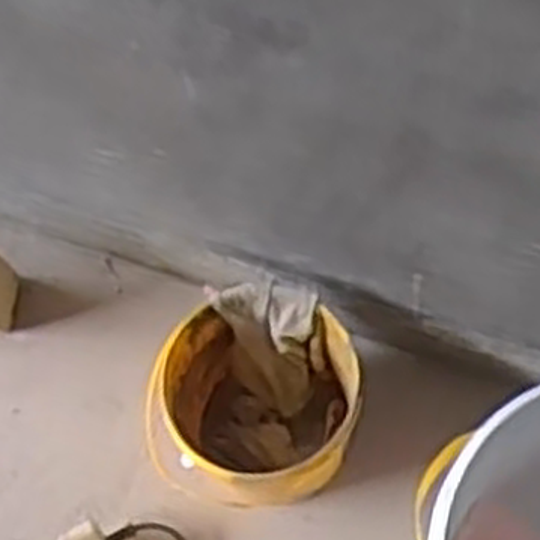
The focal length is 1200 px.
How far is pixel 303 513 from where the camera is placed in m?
1.260

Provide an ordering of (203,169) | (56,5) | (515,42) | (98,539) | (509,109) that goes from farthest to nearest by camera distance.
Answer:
(98,539) > (203,169) > (56,5) > (509,109) > (515,42)

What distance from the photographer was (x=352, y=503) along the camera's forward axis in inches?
49.56

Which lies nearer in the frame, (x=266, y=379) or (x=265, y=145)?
(x=265, y=145)

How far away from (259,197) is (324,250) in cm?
9.7

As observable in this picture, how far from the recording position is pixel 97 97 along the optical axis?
3.365 feet

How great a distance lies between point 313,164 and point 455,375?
377 millimetres

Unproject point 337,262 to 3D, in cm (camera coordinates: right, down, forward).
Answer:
(6.5, -0.7, 115.0)

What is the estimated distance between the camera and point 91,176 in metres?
1.209

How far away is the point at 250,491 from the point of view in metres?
1.129

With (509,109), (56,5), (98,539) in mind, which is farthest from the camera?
(98,539)

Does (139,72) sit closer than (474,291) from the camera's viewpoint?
Yes

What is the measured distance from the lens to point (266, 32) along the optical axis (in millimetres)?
809

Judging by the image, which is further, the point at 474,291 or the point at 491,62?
the point at 474,291

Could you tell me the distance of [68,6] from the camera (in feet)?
2.920

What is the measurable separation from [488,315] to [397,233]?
0.576 ft

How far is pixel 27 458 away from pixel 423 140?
646 mm

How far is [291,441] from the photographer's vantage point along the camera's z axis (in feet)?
4.174

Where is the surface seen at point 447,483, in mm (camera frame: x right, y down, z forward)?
(137, 165, 926)

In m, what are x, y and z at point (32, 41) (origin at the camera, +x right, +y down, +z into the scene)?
(-0.190, -0.184, 0.980)

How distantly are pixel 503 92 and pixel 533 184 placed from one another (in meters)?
0.126

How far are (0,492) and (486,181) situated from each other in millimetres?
671

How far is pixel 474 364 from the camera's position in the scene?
4.093 feet
